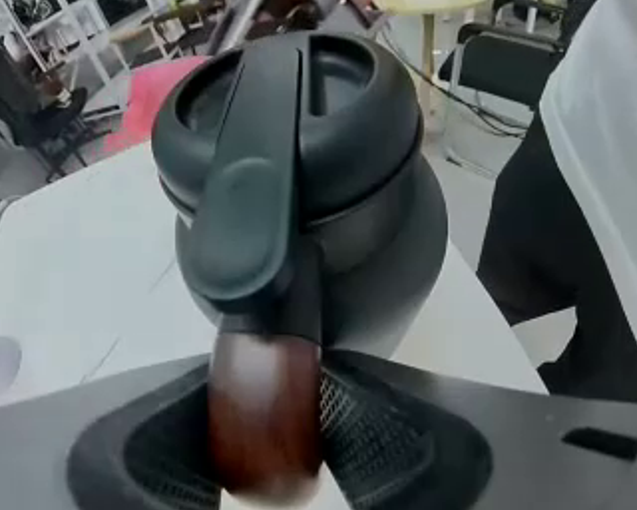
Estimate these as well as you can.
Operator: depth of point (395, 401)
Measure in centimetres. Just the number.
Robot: 7.7
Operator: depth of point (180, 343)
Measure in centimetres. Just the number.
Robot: 27.0
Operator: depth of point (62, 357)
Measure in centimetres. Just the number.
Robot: 26.5
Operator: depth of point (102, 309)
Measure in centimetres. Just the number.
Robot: 29.4
